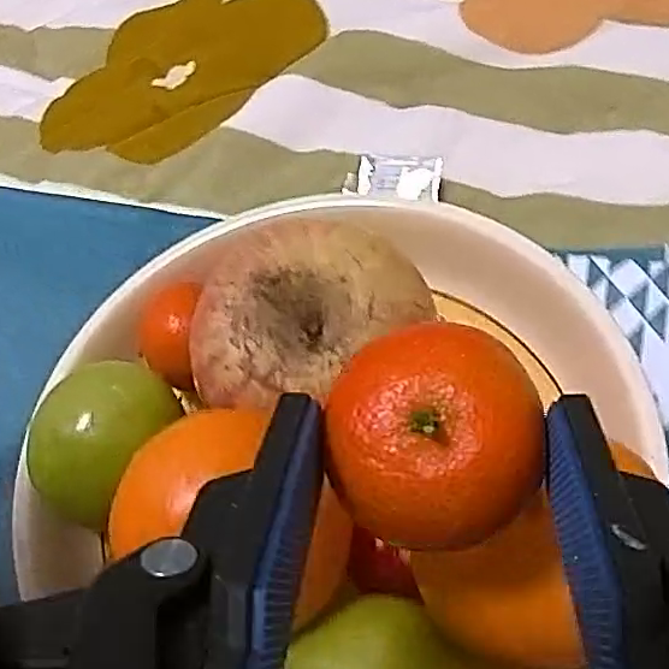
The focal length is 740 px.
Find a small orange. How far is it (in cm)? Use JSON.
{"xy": [437, 444], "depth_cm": 10.7}
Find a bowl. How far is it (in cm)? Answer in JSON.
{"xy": [490, 276], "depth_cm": 24.2}
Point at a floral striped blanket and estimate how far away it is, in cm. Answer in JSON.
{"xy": [651, 10], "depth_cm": 62.2}
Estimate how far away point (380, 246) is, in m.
0.207
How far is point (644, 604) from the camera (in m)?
0.069
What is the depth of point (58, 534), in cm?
20.2
